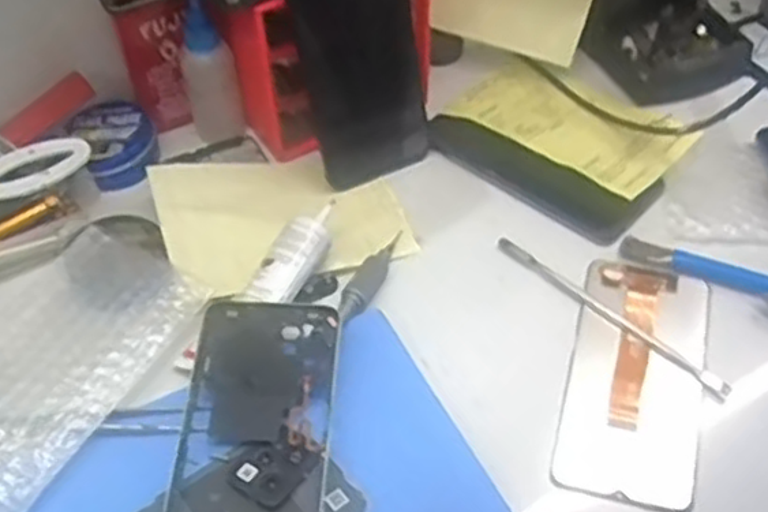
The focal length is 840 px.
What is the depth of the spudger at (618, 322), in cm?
49.7
